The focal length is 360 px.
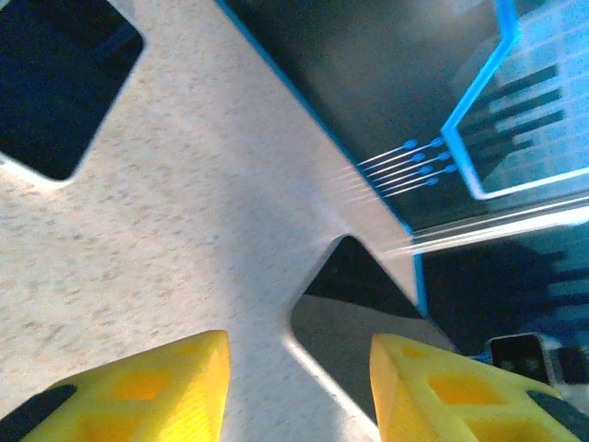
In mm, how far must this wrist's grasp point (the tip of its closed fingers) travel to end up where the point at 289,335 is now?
60

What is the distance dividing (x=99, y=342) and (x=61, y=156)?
0.355ft

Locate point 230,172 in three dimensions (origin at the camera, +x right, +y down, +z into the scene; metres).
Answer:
(-0.060, -0.045, 0.334)

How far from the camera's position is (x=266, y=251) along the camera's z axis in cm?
34.8

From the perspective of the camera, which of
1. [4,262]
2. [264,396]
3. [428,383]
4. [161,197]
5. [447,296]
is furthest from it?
[447,296]

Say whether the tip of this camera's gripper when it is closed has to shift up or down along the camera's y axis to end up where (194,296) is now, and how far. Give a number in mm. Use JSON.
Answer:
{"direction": "down", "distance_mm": 22}

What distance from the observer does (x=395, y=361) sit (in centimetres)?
7.3

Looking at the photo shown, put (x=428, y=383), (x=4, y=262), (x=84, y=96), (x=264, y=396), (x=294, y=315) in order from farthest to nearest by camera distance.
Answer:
(x=264, y=396) → (x=84, y=96) → (x=4, y=262) → (x=294, y=315) → (x=428, y=383)

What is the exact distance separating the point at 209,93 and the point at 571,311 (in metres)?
0.671

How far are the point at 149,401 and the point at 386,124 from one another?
0.562m

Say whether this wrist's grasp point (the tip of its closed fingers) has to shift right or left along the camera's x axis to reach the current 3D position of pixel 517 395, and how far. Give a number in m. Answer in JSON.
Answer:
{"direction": "right", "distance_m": 0.038}

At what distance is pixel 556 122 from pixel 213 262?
1.811 feet

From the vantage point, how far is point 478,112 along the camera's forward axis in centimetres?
53.2

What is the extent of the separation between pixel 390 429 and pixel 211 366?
4.0cm

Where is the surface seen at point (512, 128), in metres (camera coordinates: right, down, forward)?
(0.338, -0.143, 0.550)

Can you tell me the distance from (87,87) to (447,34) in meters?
0.413

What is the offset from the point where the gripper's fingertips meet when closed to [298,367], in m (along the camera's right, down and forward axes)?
(0.003, 0.107, 0.250)

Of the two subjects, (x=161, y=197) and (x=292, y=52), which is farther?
(x=292, y=52)

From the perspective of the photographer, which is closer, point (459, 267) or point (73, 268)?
point (73, 268)

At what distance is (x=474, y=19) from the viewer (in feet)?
1.389

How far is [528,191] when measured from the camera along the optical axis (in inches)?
26.20

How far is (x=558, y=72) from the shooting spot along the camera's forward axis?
46.9 cm

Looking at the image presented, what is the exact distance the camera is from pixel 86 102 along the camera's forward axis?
8.73 inches

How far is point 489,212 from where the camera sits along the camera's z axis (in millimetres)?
728

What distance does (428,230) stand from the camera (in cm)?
79.2

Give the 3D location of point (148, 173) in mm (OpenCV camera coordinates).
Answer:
(-106, -34, 259)
